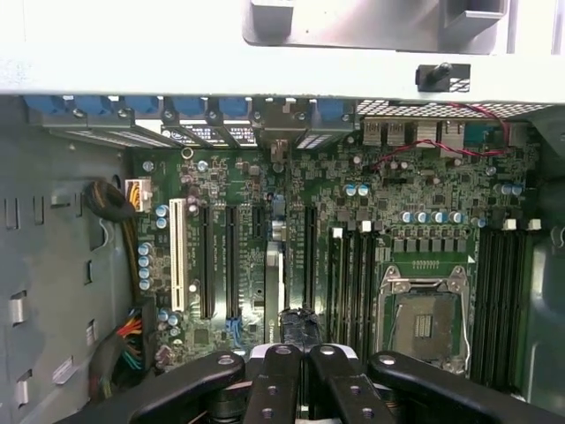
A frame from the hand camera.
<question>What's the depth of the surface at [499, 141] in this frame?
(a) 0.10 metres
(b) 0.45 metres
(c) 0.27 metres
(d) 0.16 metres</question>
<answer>c</answer>
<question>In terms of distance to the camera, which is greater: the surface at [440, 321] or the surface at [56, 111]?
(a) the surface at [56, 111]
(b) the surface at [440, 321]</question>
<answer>b</answer>
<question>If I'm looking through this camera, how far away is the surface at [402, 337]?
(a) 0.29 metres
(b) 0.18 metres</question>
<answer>a</answer>
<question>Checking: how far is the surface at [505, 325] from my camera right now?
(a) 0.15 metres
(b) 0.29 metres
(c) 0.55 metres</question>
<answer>b</answer>
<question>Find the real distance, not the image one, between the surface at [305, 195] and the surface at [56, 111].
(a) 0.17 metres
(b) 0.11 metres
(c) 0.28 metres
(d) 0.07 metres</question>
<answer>a</answer>
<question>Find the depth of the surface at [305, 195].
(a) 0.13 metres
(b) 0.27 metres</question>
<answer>b</answer>
